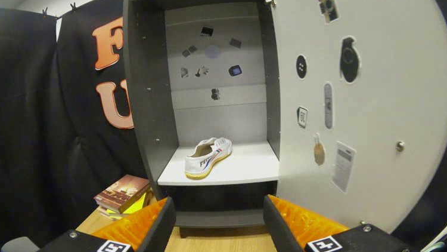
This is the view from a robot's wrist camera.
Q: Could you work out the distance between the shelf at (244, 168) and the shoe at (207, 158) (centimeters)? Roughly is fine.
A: I get 12 cm.
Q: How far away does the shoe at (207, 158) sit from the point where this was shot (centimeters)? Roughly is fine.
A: Its depth is about 54 cm.
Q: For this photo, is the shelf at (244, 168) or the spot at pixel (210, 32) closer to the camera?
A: The shelf at (244, 168).
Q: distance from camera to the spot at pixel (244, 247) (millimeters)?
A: Depth: 503 mm.
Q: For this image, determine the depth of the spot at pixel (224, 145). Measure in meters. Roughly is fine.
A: It's 0.63 m away.
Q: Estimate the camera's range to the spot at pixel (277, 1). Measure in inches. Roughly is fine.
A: I'd say 13 in.
